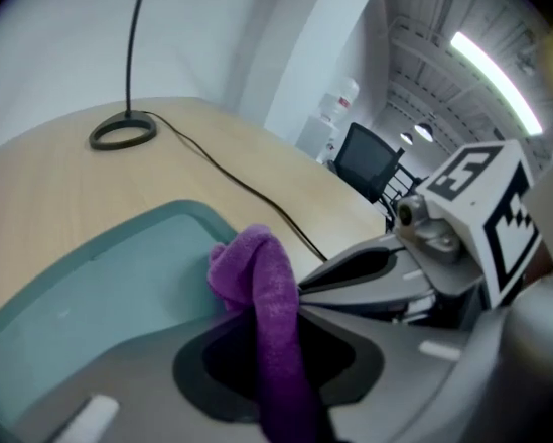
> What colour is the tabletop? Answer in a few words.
Light wood brown
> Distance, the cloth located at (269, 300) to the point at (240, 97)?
Close to 101.7 cm.
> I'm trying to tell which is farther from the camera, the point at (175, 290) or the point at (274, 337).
The point at (175, 290) lies farther out.
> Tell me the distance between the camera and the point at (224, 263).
Depth: 10.5 cm.
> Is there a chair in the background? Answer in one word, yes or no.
Yes
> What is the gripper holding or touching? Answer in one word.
Cloth
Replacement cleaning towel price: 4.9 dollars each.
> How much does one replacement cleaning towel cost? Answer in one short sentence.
One replacement cleaning towel costs 4.9 dollars.
